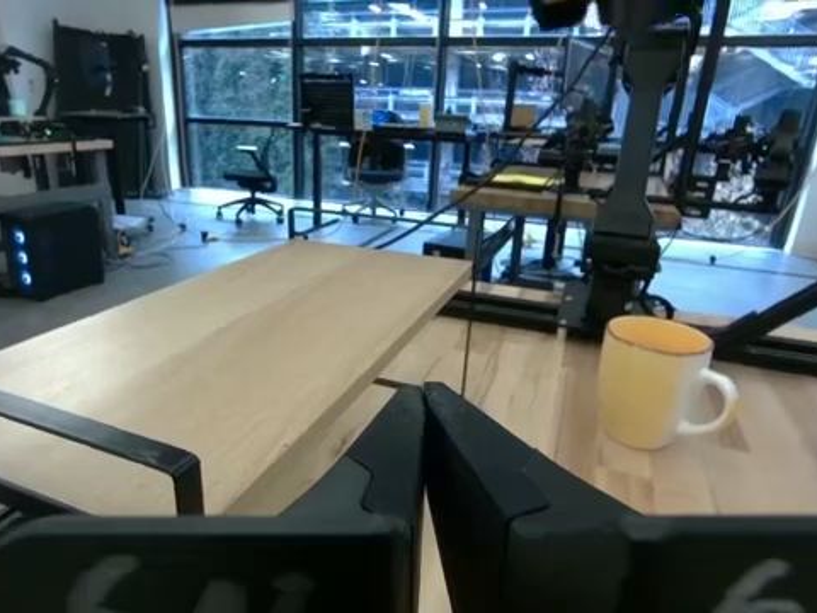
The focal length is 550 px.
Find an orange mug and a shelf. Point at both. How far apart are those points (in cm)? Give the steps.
Orange mug: pixel (654, 383), depth: about 46.4 cm
Shelf: pixel (210, 341), depth: about 33.1 cm
Offset across the image: about 34.0 cm
Depth offset = 46.4 - 33.1 = 13.3 cm
Straight-line distance = sqrt(offset across the image^2 + depth offset^2) = sqrt(34.0^2 + 13.3^2) = 36.5 cm
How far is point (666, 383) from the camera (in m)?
0.46
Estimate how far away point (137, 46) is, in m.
4.82
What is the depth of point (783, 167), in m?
1.65
